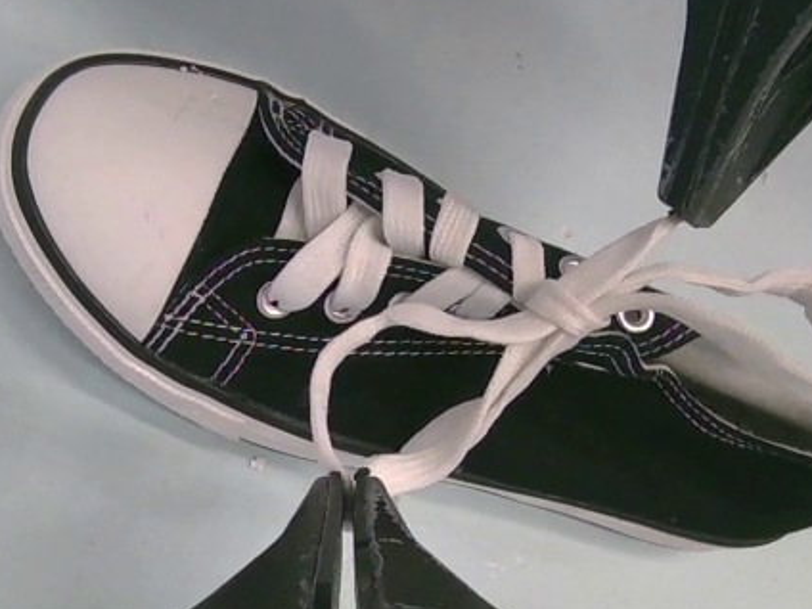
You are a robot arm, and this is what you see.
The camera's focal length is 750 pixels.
Which way would a fan aimed from the knot at the shoe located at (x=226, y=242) push the air, right or left as seen by the camera?
Options: right | left
left

For someone looking through this camera's viewfinder, is the knot on their left or right?
Options: right | left
right

